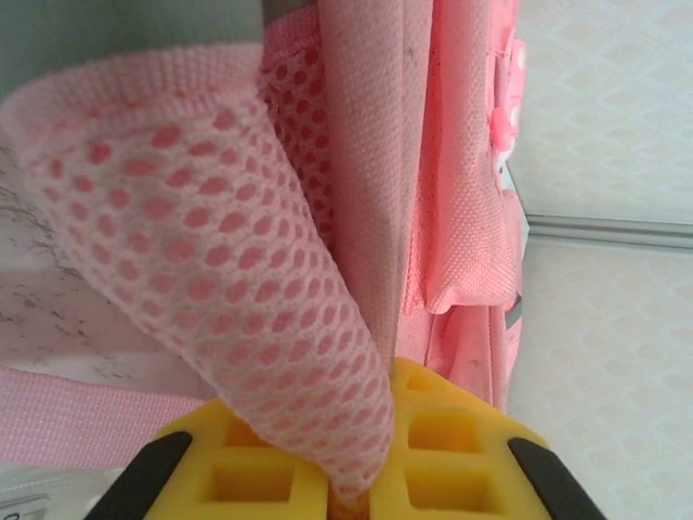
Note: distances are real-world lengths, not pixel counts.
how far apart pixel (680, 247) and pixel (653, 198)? approximately 11.3 centimeters
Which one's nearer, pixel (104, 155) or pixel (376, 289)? pixel (104, 155)
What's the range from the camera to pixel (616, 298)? approximately 65.2 centimeters
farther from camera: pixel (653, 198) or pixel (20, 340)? pixel (653, 198)
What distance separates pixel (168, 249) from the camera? approximately 4.2 centimeters
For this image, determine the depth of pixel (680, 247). approximately 62.1 centimeters
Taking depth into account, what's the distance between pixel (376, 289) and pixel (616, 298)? approximately 72.1 centimeters
